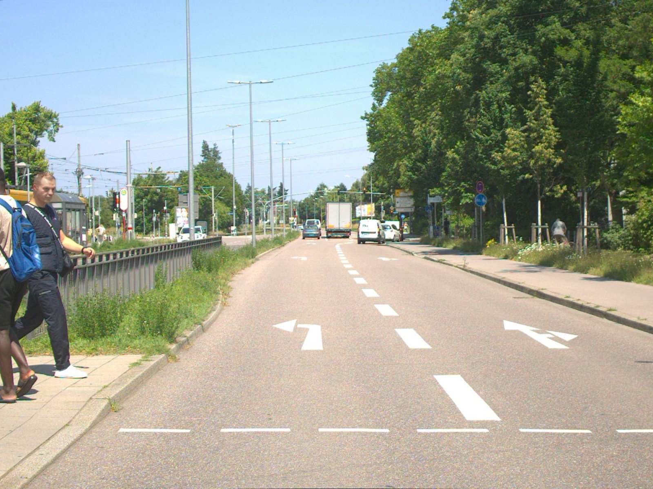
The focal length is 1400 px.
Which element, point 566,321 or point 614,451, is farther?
point 566,321

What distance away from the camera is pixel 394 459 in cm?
883

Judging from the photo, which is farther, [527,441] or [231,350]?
[231,350]

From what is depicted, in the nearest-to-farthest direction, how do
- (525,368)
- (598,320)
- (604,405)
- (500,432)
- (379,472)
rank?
(379,472) → (500,432) → (604,405) → (525,368) → (598,320)

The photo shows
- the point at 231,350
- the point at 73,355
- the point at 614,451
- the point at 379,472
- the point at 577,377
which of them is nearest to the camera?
the point at 379,472

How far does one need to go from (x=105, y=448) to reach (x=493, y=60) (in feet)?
175

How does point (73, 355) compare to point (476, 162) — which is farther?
point (476, 162)

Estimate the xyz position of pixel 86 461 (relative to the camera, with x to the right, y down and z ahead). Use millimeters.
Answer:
(-1512, 1359, 8817)

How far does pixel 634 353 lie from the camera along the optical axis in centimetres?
1606

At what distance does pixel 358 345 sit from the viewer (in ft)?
55.4

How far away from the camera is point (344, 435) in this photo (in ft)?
32.2

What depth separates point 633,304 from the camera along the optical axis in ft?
76.3

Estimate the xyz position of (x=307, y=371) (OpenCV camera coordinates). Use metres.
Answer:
(-0.19, 1.26, 13.92)

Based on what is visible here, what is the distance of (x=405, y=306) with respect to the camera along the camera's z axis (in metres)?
24.8

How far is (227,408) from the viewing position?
11308 millimetres

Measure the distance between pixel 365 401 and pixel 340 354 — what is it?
4.14m

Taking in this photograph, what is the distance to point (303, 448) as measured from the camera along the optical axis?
30.3ft

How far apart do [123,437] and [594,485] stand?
132 inches

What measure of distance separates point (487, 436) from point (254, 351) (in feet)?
21.8

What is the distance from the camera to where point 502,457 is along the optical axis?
9.03 metres

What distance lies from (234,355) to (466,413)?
206 inches

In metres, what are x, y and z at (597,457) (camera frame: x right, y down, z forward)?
(1.75, 1.36, 8.99)

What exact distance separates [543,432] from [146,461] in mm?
2939
